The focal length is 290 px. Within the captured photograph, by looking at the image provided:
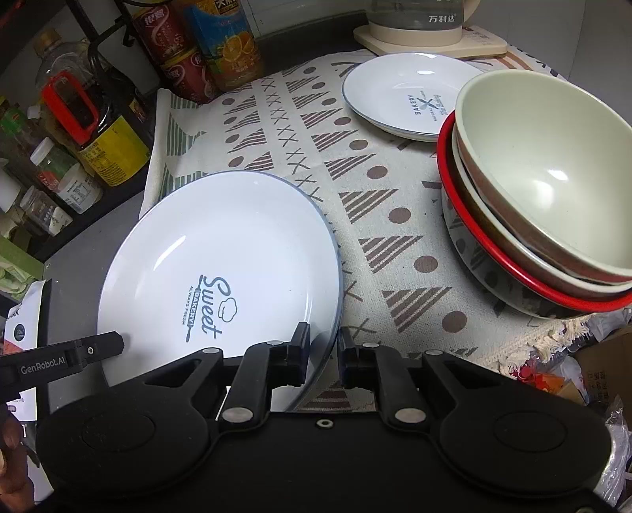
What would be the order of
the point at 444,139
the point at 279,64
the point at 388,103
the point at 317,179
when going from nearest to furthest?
the point at 444,139
the point at 317,179
the point at 388,103
the point at 279,64

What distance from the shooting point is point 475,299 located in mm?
185

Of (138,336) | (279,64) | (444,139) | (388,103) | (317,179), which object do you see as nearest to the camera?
(444,139)

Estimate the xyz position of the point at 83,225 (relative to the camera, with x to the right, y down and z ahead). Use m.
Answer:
(-0.354, -0.051, 0.323)

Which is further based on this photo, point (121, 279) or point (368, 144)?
point (368, 144)

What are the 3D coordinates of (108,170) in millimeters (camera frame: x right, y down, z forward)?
(-263, -110, 276)

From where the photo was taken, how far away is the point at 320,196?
24.7 centimetres

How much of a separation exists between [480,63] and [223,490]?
19.30 inches

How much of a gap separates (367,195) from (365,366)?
0.171 meters

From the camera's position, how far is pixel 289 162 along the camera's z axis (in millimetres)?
275

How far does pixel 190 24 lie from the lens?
0.965 ft

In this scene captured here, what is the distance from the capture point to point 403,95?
290 millimetres

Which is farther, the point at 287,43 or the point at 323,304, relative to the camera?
the point at 287,43

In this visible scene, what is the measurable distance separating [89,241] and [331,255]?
36.6 centimetres

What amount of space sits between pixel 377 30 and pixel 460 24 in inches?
4.88

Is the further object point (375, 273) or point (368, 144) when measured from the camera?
point (368, 144)

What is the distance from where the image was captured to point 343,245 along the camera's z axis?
8.76 inches

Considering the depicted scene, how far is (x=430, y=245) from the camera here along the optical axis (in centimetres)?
20.9

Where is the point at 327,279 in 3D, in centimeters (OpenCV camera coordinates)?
(0.2, 1.1, 16.1)

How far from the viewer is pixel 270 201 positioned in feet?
0.631

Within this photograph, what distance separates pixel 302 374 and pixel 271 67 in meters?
0.444

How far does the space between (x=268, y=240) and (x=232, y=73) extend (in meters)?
0.314

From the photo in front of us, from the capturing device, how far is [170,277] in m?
0.205
